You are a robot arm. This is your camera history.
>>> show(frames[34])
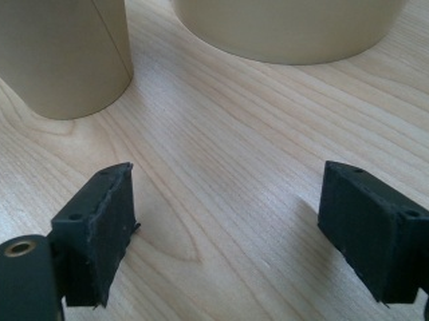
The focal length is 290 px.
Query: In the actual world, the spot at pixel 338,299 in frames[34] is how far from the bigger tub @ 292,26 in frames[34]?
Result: approx. 4.3 inches
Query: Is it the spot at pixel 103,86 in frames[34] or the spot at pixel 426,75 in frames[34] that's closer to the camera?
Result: the spot at pixel 103,86 in frames[34]
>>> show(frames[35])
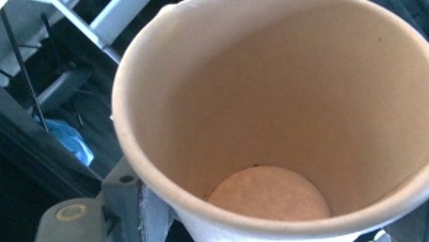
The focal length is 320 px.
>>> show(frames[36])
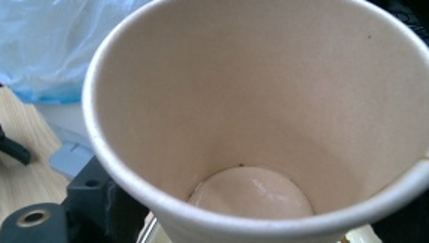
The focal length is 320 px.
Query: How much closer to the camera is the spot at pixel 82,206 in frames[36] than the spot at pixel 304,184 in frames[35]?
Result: 3.4 inches
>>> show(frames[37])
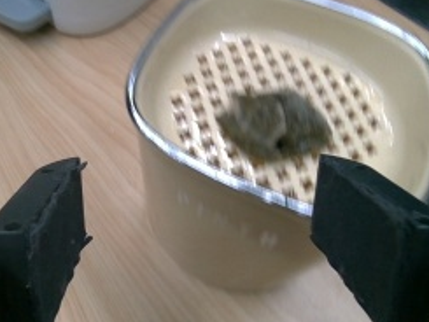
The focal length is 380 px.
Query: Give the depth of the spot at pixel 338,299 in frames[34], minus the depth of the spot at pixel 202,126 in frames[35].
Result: -1.4 inches
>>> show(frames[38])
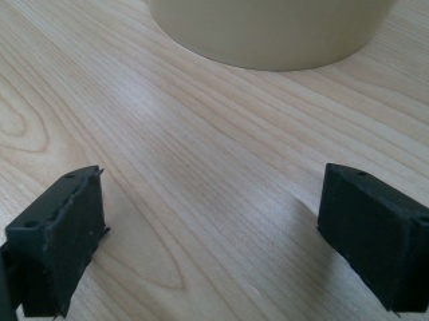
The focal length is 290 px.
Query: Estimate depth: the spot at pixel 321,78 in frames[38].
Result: approx. 5.6 inches
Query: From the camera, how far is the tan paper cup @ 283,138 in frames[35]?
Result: approx. 6.1 inches
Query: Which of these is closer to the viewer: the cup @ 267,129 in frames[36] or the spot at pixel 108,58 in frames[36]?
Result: the spot at pixel 108,58 in frames[36]
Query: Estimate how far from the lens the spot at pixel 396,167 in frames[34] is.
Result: approx. 4.7 inches
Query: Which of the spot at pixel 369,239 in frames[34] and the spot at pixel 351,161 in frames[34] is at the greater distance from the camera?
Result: the spot at pixel 351,161 in frames[34]
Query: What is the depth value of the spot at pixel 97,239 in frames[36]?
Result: approx. 2.9 inches
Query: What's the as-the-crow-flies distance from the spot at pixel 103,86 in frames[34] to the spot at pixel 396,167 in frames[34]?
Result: approx. 4.9 inches
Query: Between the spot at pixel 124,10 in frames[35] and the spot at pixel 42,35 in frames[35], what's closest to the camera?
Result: the spot at pixel 124,10 in frames[35]
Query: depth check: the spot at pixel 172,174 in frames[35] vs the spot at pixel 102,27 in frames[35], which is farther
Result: the spot at pixel 102,27 in frames[35]
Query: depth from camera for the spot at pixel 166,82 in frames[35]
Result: approx. 3.6 inches
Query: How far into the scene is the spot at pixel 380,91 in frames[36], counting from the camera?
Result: approx. 3.2 inches
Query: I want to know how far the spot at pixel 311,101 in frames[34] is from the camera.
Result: approx. 5.3 inches
